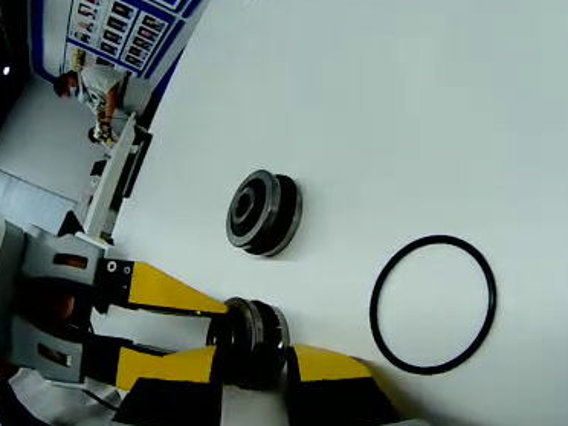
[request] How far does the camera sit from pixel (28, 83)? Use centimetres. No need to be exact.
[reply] The depth is 325 centimetres.
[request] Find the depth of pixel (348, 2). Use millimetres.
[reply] 189 millimetres from the camera.
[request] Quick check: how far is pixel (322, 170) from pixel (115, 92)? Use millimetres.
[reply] I get 2357 millimetres.
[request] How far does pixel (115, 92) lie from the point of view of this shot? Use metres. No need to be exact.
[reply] Roughly 1.98 metres.
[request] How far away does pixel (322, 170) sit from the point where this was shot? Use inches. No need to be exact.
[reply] Close to 6 inches.
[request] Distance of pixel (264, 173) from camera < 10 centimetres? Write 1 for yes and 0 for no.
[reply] 0
